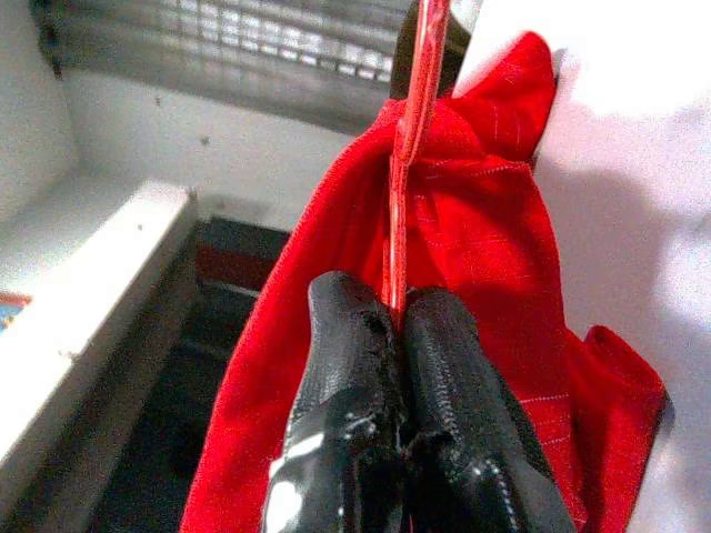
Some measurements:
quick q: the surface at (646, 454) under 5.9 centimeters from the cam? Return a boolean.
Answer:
false
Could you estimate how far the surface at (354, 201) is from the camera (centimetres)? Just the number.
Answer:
12.4
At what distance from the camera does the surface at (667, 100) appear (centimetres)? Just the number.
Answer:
14.7
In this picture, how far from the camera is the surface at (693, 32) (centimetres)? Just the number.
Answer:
14.1
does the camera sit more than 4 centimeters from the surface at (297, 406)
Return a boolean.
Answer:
true
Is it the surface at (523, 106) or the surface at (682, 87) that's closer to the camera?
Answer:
surface at (682, 87)
